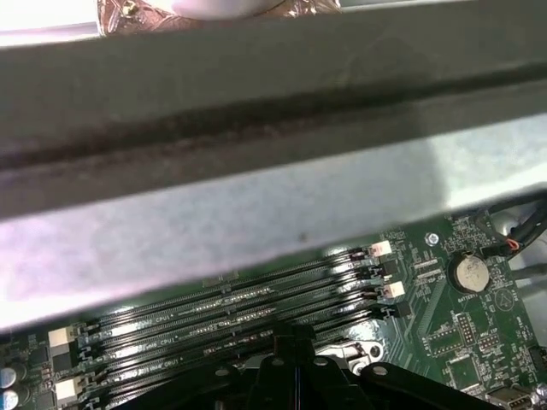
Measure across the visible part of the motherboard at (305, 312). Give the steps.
Real span ≈ 23.9 cm
Endpoints: (83, 313), (525, 312)
Apparent span = √((525 - 83)² + (313 - 312)²) = 442 px
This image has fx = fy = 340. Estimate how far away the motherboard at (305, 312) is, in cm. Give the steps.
Distance from the camera = focal length · real span / apparent span = 340 · 23.9 / 442 = 18.4 cm
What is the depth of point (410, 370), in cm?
17.6
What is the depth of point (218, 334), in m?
0.164
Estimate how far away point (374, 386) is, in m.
0.096
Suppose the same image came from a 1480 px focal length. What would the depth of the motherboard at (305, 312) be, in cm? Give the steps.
Distance from the camera = focal length · real span / apparent span = 1480 · 23.9 / 442 = 80.0 cm
